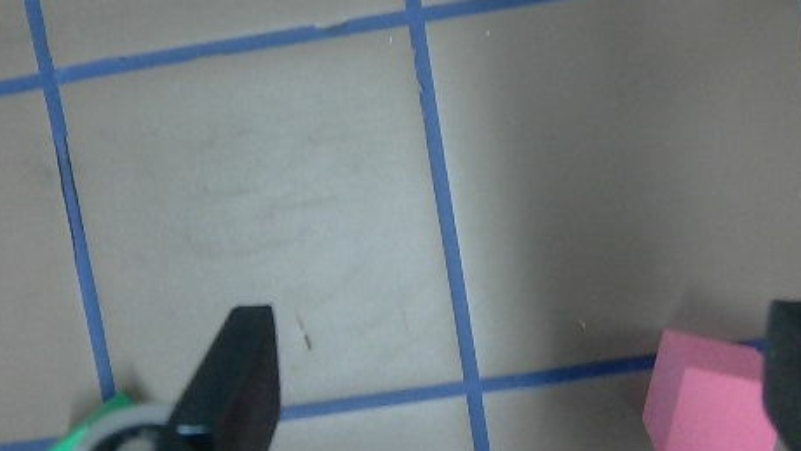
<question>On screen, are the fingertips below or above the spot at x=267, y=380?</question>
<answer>The fingertips appear above the spot at x=267, y=380 in the photo.</answer>
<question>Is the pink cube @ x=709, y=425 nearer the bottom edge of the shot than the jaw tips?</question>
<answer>Yes.</answer>
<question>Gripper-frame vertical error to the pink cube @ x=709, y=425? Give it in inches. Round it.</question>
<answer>Move 7 inches down.</answer>
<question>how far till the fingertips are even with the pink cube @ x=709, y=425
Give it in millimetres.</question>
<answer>Approx. 267 millimetres.</answer>
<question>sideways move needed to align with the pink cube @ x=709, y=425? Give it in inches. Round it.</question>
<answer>Should be 5 inches to the right.</answer>
